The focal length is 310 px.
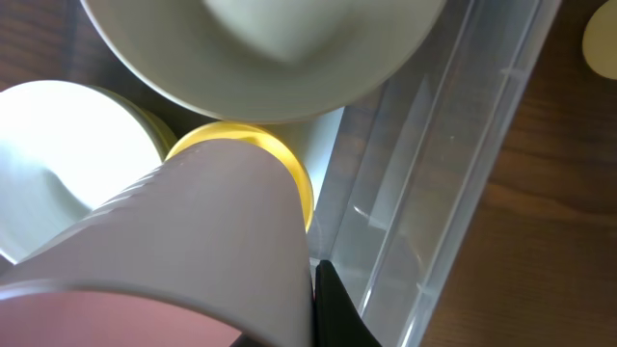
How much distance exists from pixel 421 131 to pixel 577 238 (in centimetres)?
15.5

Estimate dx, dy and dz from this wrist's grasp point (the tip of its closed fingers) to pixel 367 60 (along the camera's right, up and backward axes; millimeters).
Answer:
(32, 92, -64)

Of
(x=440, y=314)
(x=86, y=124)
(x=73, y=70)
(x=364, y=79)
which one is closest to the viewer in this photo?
(x=364, y=79)

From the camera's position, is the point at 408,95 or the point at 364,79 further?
the point at 408,95

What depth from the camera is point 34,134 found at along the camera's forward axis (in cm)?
19.7

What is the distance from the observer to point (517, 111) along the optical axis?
23.3 cm

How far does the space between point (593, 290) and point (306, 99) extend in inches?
11.41

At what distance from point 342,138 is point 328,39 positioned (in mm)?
72

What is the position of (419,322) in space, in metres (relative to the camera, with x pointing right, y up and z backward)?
(0.097, -0.128, -0.265)

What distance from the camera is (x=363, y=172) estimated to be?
0.798 feet

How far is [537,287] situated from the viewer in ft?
0.841

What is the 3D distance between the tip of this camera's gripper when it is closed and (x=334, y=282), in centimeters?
2.1

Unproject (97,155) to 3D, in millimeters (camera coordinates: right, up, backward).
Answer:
(-147, 12, -219)

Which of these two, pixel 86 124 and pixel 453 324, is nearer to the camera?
pixel 86 124

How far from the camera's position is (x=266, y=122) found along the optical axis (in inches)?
5.58

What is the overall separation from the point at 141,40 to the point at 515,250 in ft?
0.976

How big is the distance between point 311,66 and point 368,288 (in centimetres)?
18.2

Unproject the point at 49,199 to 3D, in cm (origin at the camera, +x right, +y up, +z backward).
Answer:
(-18.0, -1.9, -21.7)

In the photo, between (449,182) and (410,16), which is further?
(449,182)

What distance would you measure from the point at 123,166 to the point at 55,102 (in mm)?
57

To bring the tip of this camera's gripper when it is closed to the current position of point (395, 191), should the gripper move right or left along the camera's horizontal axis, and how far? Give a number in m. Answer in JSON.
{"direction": "right", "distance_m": 0.071}

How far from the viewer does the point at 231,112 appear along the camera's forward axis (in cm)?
14.6

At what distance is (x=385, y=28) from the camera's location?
16.6 cm

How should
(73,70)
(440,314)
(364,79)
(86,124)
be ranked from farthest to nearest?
1. (440,314)
2. (73,70)
3. (86,124)
4. (364,79)

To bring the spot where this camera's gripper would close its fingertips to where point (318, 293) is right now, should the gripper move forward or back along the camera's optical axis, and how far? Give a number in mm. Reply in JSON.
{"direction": "back", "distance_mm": 23}

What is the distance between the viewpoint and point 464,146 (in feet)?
0.782

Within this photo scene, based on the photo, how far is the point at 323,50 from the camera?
202mm
